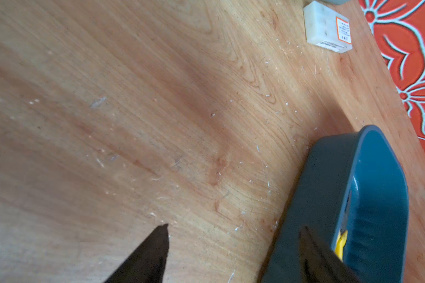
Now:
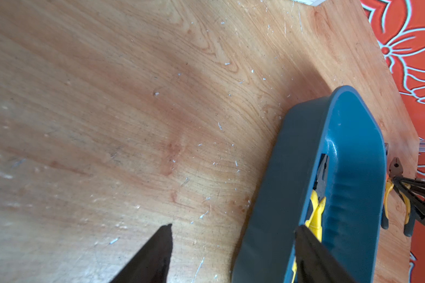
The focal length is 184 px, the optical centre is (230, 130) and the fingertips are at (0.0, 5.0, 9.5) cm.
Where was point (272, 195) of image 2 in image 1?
[301, 218]
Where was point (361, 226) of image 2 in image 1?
[383, 266]
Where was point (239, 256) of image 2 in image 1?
[266, 275]
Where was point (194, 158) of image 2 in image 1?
[235, 174]
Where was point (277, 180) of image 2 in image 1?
[305, 204]
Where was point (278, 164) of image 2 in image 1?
[305, 190]
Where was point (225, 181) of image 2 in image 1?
[258, 199]
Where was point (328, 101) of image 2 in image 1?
[357, 137]
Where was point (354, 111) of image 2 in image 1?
[378, 150]
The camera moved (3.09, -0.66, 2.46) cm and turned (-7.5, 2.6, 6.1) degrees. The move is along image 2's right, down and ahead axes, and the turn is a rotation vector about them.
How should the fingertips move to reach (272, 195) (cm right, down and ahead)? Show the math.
Match in image 1: (301, 218)
Lens distortion: small
Corrected for the turn = (301, 218) rotated by (7.5, -2.6, -6.1) degrees = (296, 182)
Disparity in x = 296 - 272 = 24 px
Pixels from centre = 296 - 230 = 66 px
Depth = (focal length * move right - pixels from centre * move ahead) / disparity = (184 * 3.09 - 66 * 2.46) / 24 = (568.56 - 162.36) / 24 = 406.2 / 24 = 16.9 cm
Right of the camera: about 3.9 cm
Down from the camera: about 5.6 cm
Offset = (right, down, depth) - fingertips = (3.9, 5.6, 16.9) - (0.0, 5.0, 9.5) = (3.9, 0.6, 7.4) cm
Is that point where the fingertips would close? no
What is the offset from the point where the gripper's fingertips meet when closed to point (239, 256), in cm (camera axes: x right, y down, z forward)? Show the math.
Match in image 1: (266, 275)
Lens distortion: small
Corrected for the turn = (266, 275) rotated by (7.5, -2.6, -6.1) degrees = (267, 235)
Disparity in x = 267 - 239 = 28 px
Pixels from centre = 267 - 230 = 37 px
Depth = (focal length * move right - pixels from centre * move ahead) / disparity = (184 * 3.09 - 37 * 2.46) / 28 = (568.56 - 91.02) / 28 = 477.54 / 28 = 17.1 cm
Right of the camera: about 0.8 cm
Down from the camera: about 11.0 cm
Offset = (right, down, depth) - fingertips = (0.8, 11.0, 17.1) - (0.0, 5.0, 9.5) = (0.8, 6.0, 7.6) cm
Is that point where the fingertips would close? no
